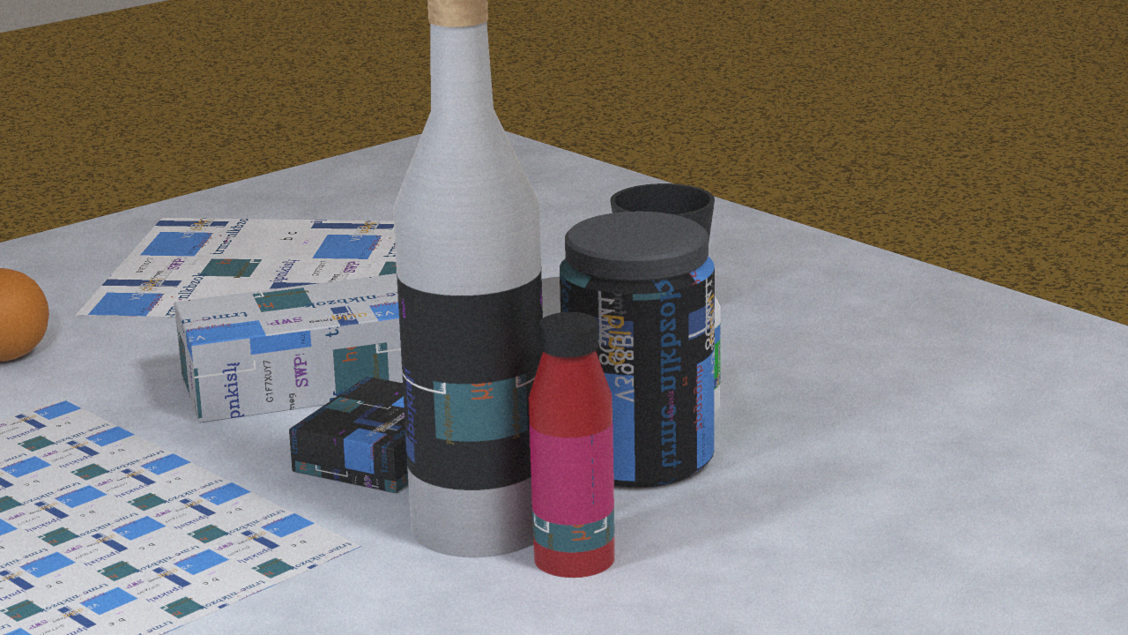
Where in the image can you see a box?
(356, 437)

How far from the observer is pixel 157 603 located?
1113 millimetres

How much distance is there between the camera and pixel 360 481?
1236mm

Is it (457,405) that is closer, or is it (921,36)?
(457,405)

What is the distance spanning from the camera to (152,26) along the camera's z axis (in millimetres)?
6082

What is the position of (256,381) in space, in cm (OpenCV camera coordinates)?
(-18.9, 3.9, 132.7)

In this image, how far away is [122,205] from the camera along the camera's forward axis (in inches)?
180.35

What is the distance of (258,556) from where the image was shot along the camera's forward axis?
1.16 metres

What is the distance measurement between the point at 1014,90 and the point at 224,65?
2.04m

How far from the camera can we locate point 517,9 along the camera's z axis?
617.6 cm

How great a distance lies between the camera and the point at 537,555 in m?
1.14

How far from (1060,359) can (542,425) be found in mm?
437

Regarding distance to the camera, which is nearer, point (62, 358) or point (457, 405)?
point (457, 405)

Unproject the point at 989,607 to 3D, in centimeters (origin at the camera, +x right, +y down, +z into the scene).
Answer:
(21.5, 14.6, 109.0)

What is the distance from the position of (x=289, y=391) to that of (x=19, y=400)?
177 mm

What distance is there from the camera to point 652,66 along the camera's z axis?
5546mm

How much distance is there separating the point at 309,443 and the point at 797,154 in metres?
3.65

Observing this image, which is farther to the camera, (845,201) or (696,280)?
(845,201)
